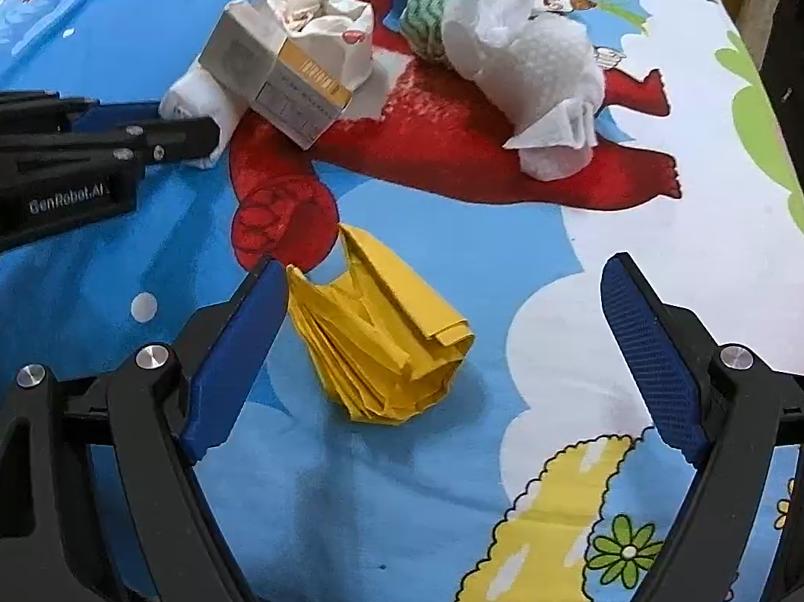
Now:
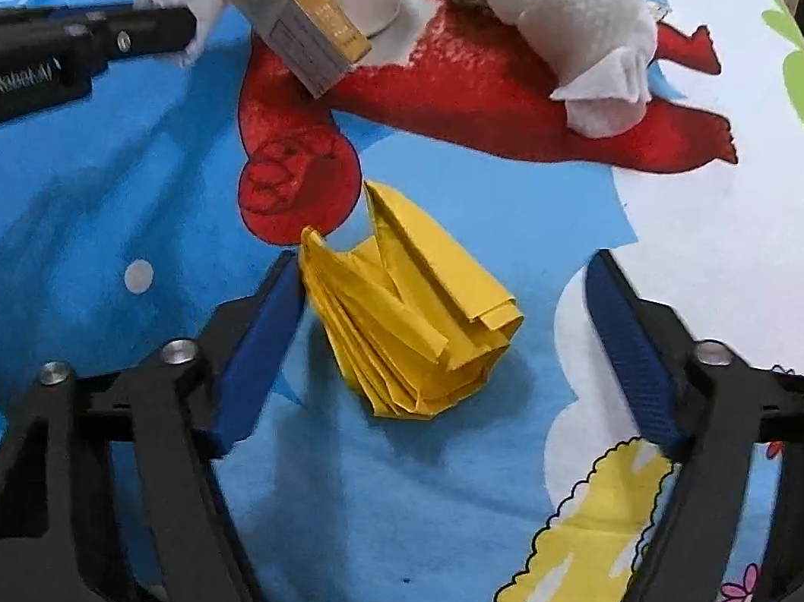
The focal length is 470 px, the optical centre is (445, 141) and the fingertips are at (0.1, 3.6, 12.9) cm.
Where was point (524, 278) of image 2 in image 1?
[478, 305]
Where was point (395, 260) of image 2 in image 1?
[366, 290]
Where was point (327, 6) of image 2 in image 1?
[310, 63]
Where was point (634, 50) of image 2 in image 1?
[580, 100]
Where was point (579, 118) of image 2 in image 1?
[531, 163]
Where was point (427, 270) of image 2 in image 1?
[392, 298]
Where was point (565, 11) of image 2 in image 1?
[516, 69]
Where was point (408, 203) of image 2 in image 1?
[377, 243]
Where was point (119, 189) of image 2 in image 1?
[123, 230]
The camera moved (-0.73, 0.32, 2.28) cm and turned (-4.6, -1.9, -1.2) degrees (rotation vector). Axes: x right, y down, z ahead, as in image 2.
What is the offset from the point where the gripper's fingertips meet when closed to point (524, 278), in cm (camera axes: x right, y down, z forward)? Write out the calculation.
Same point in image 1: (478, 305)
Lens distortion: small
Without the rotation = (478, 305) rotated by (4.6, 1.9, 1.2) degrees = (490, 265)
Shift in x = 490 - 524 = -34 px
Pixels from centre = 490 - 445 = 45 px
Depth = (focal length * move right - pixels from centre * move ahead) / shift = (470 * (-0.73) - 45 * 2.28) / (-34) = (-343.1 - 102.6) / (-34) = -445.7 / (-34) = 13.1 cm
Right of the camera ≈ 2.3 cm
Down from the camera ≈ 4.0 cm
From the fingertips = (right, down, depth) - fingertips = (2.3, 4.0, 13.1) - (0.1, 3.6, 12.9) = (2.2, 0.4, 0.2) cm
Between the fingers? maybe
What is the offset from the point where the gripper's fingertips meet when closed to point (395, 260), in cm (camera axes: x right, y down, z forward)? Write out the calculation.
Same point in image 1: (366, 290)
Lens distortion: too large to triangulate
Depth by eye ≈ 11.2 cm
Right of the camera = (x - centre x) * depth / focal length = (395 - 445) * 11.2 / 470 = -1.2 cm
Down from the camera = (y - centre y) * depth / focal length = (260 - 141) * 11.2 / 470 = 2.8 cm
From the fingertips = (right, down, depth) - fingertips = (-1.2, 2.8, 11.2) - (0.1, 3.6, 12.9) = (-1.3, -0.8, -1.7) cm
Between the fingers? maybe
